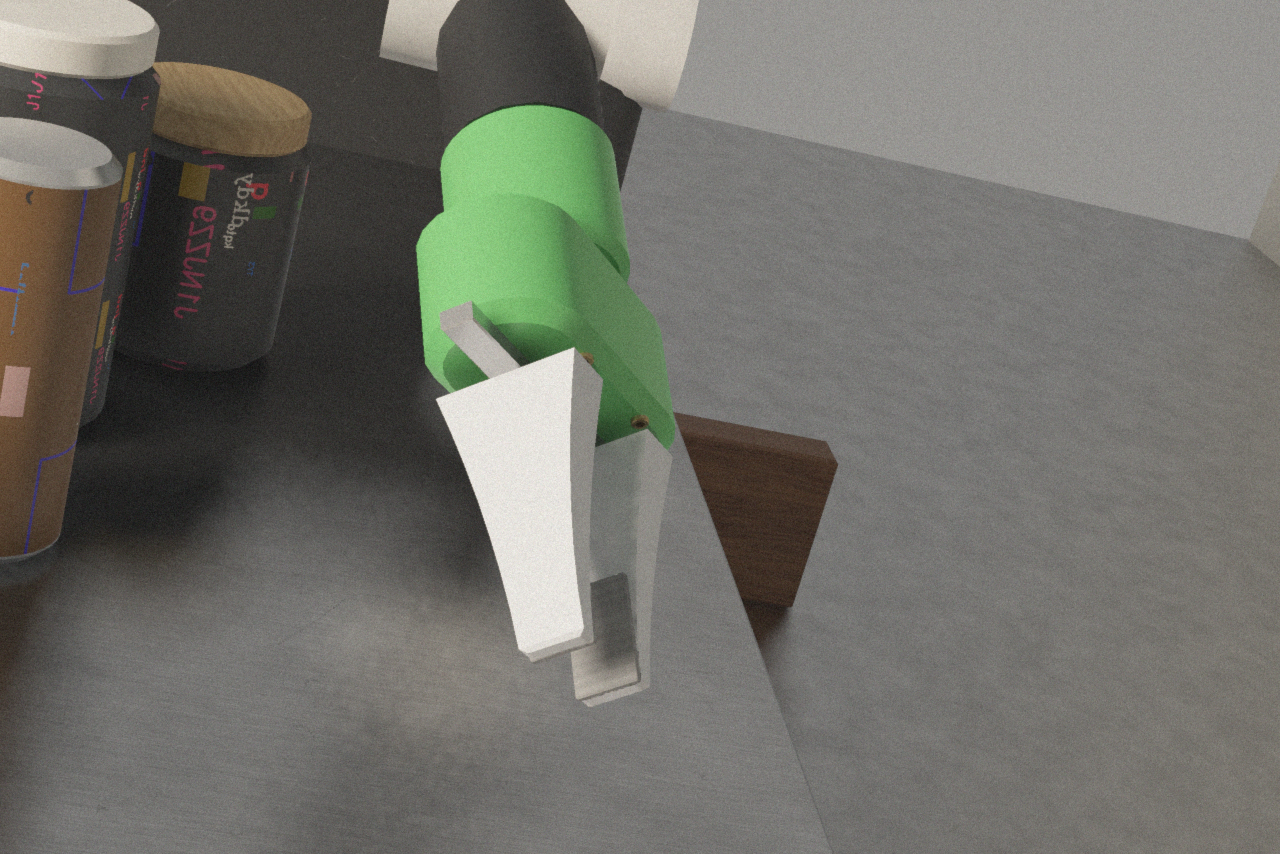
### What's the z-distance of the jar @ (214, 220) from the camera?
A: 0.82 m
B: 0.54 m
A

### Give me the range from the camera to the spot at pixel (576, 486).
A: 0.08 m
B: 0.51 m
C: 0.15 m
D: 0.27 m
B

### Tell me the distance between the spot at pixel (576, 486) and the jar @ (214, 220).
A: 0.21 m
B: 0.97 m
C: 0.36 m
D: 0.59 m
C

